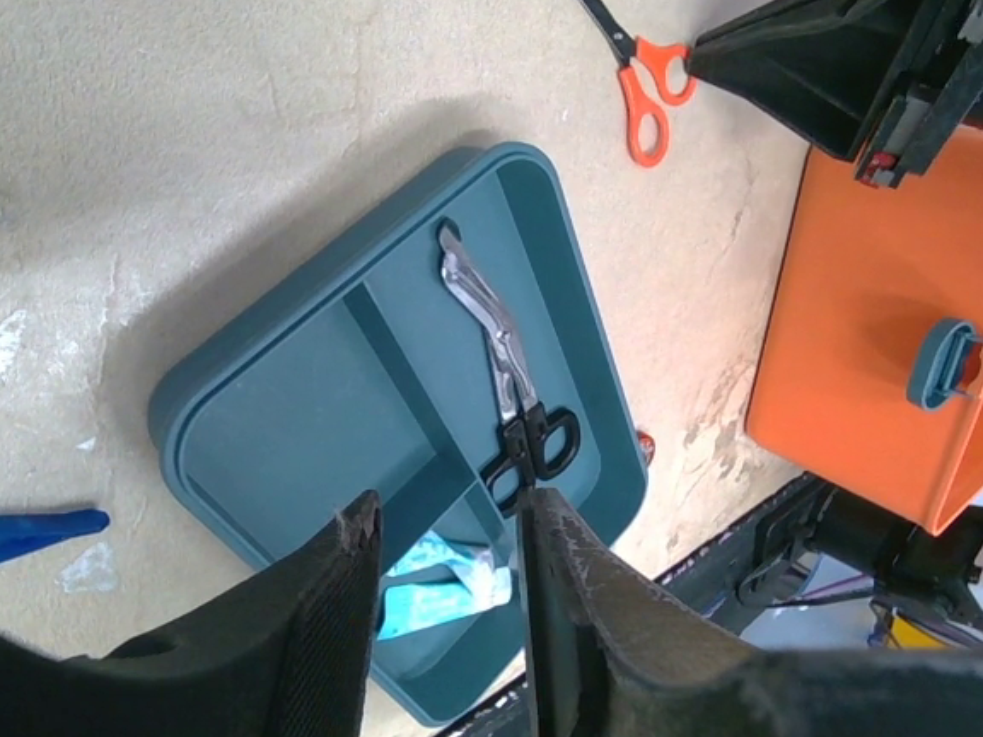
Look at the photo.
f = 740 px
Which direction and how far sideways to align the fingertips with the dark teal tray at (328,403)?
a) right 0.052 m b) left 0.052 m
b) left 0.052 m
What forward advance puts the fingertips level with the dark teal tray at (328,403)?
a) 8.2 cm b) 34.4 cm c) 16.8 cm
a) 8.2 cm
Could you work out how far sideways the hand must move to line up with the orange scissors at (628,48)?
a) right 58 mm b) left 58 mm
a) right 58 mm
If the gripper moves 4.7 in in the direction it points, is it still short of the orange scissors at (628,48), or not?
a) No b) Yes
b) Yes
